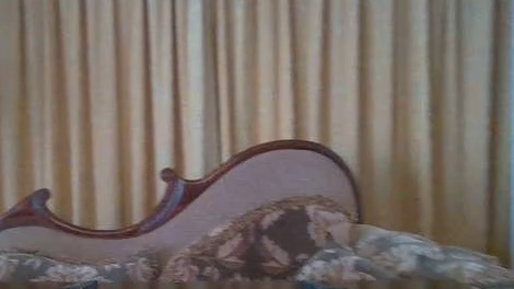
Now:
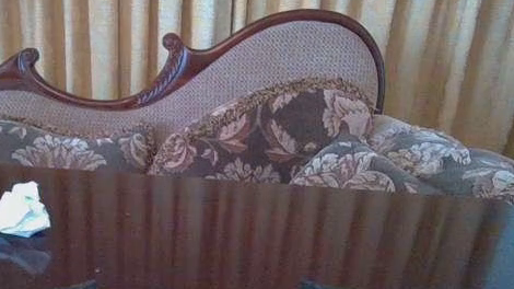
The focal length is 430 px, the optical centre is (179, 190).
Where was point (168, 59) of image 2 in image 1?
[166, 190]
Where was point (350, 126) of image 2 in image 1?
[334, 236]
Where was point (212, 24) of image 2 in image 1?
[203, 158]
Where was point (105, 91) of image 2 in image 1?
[110, 222]
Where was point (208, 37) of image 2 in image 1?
[200, 169]
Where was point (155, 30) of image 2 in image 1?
[153, 166]
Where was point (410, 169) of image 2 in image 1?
[392, 268]
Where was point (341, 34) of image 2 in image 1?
[315, 158]
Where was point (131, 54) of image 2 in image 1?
[132, 188]
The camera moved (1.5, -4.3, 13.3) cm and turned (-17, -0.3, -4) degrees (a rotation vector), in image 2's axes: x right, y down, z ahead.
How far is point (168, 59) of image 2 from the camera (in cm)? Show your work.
Match in image 1: (166, 190)
Lens distortion: small
Corrected for the turn = (166, 190) rotated by (17, 0.3, 4) degrees = (172, 58)
Shift in x = 172 - 168 = 4 px, too small to triangulate
Depth by eye ~ 163.2 cm
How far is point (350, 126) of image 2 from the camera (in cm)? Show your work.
Match in image 1: (334, 236)
Lens distortion: small
Corrected for the turn = (334, 236) rotated by (17, 0.3, 4) degrees = (339, 118)
Shift in x = 339 - 350 = -11 px
Pixels from centre = 339 - 179 = 160 px
Depth = (focal length * move right - pixels from centre * move ahead) / shift = (430 * 1.5 - 160 * 13.3) / (-11) = (645 - 2128) / (-11) = -1483 / (-11) = 134.8 cm
